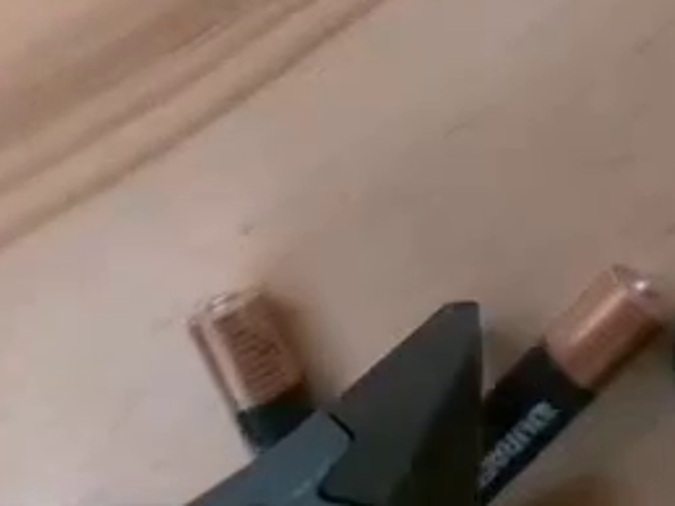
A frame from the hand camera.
How far does the copper-ended battery at x=559, y=369 sit from point x=384, y=298?
Answer:
About 2.8 cm.
Give me the range from the camera to point x=595, y=199.
Answer:
About 10.5 cm.
Let me know the depth of point x=634, y=254.
Answer:
About 10.6 cm.
Let me check the distance from point x=634, y=254 to point x=548, y=434.
Answer:
About 2.6 cm.
Is the copper-ended battery at x=559, y=369 nearer than 20 cm to the camera or not? Yes or no?
Answer:
Yes.
how far away is point x=548, y=434 from the camera in this shot
Answer:
About 10.6 cm.
How far from point x=512, y=233 is point x=347, y=207?
Answer:
About 2.3 cm.
I'd like the distance from the camera to point x=384, y=298.
Answer:
About 12.0 cm.
